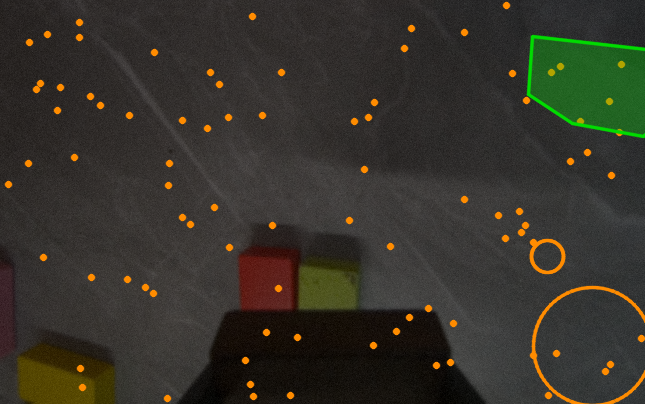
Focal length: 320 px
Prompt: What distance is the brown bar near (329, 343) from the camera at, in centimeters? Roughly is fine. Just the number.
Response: 8

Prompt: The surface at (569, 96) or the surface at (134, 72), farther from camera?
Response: surface at (134, 72)

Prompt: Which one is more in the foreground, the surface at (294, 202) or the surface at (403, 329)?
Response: surface at (403, 329)

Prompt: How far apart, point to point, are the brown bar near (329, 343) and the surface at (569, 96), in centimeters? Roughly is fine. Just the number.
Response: 14

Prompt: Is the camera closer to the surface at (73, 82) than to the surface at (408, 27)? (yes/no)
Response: no

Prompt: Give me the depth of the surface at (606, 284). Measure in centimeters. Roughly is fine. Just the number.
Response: 14

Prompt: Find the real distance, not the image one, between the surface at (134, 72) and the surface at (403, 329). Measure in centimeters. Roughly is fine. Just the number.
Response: 19

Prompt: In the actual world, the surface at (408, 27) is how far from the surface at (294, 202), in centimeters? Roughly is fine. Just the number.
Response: 10

